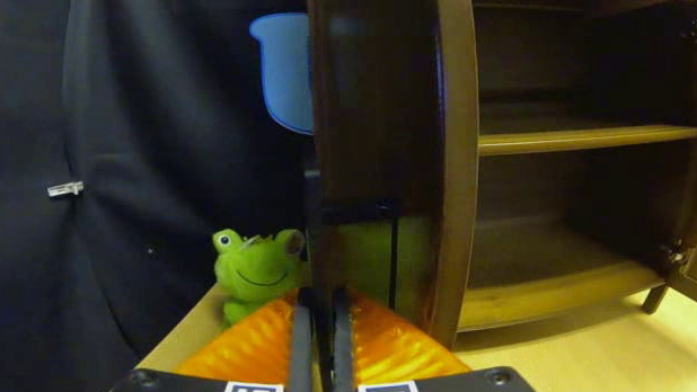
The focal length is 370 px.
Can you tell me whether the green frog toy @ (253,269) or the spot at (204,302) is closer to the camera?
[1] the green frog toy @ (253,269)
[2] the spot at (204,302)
[1] the green frog toy @ (253,269)
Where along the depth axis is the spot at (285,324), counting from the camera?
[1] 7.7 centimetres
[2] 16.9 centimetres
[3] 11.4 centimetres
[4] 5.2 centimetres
[3] 11.4 centimetres
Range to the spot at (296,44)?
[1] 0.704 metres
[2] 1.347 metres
[1] 0.704 metres
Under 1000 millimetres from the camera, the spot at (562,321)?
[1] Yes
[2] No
[1] Yes
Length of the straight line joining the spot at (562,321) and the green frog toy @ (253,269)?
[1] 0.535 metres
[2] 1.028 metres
[1] 0.535 metres
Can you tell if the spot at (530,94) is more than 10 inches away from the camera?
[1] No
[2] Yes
[2] Yes
